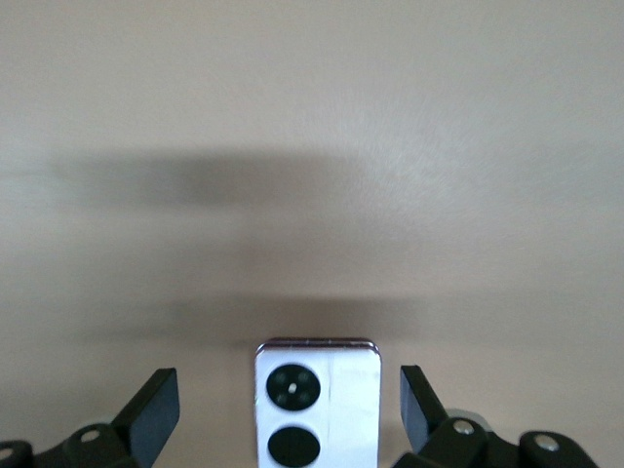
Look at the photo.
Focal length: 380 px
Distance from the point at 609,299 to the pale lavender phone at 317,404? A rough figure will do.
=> About 0.19 metres
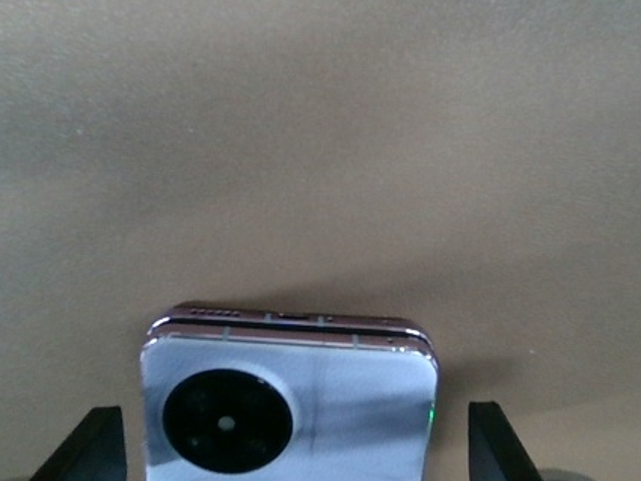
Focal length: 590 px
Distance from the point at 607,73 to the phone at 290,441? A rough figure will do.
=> About 0.12 metres
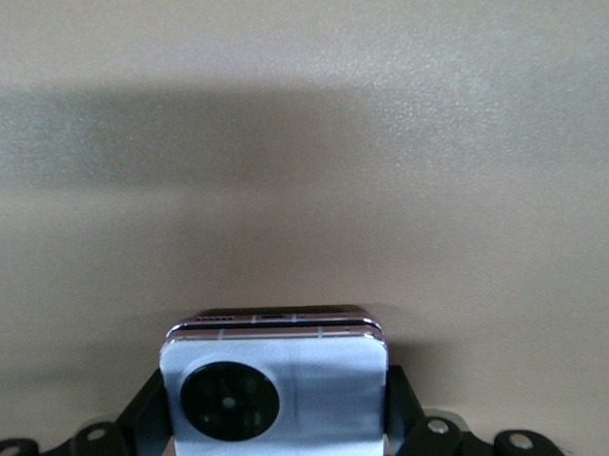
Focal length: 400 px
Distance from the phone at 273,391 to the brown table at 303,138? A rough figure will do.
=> About 0.08 metres
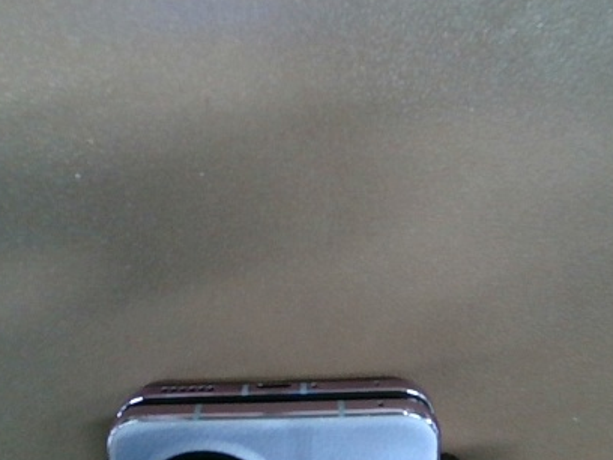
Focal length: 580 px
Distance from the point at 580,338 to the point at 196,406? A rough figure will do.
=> About 0.09 metres
